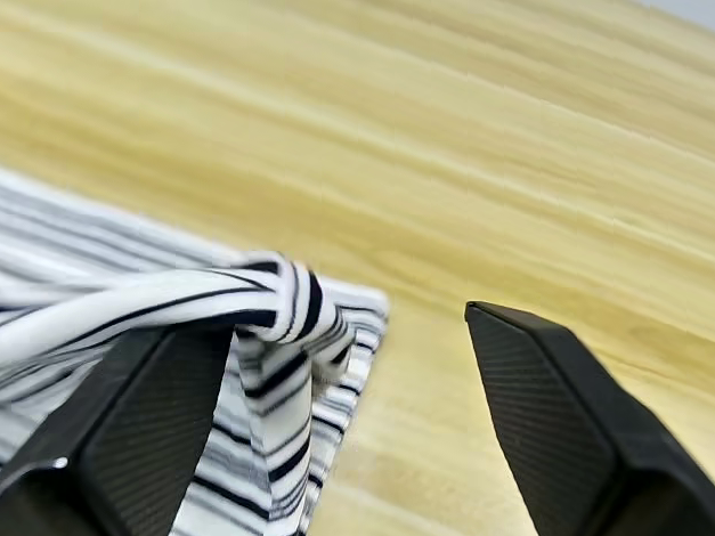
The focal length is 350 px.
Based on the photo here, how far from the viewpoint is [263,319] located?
7.4cm

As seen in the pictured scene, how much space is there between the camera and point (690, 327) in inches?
7.47

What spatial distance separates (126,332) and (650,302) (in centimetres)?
24.8

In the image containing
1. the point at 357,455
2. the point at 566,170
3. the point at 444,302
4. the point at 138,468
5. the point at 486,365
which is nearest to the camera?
the point at 138,468

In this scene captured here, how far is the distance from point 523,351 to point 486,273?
0.436 ft

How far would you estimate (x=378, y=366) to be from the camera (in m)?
0.15

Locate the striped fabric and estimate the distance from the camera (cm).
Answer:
(257, 297), 7.4 cm

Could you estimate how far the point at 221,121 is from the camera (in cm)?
24.1

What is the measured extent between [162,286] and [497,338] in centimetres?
7.3

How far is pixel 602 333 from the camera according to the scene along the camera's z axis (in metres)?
0.18

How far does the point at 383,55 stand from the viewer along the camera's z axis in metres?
0.33

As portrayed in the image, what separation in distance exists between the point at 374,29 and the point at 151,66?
207 millimetres

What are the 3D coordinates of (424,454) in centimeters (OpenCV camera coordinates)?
(2.7, 7.4, 13.3)

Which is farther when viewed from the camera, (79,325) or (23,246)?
(23,246)

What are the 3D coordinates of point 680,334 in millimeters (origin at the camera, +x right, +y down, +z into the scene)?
(176, 36, 186)

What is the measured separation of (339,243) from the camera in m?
0.19

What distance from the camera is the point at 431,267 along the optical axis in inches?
7.49

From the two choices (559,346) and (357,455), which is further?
(357,455)
